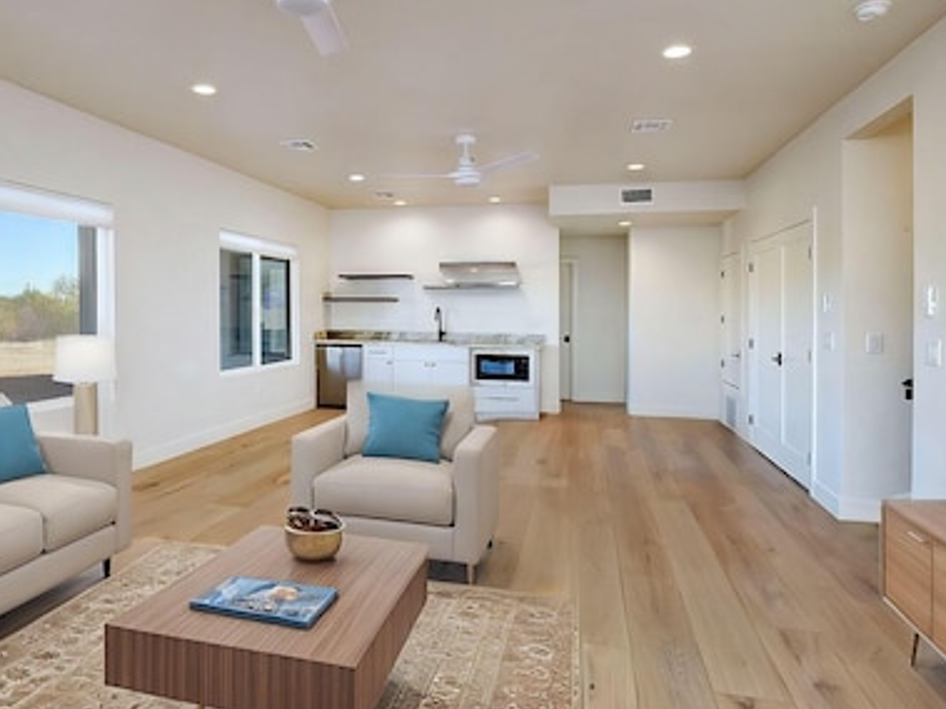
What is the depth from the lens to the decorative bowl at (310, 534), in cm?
261.9
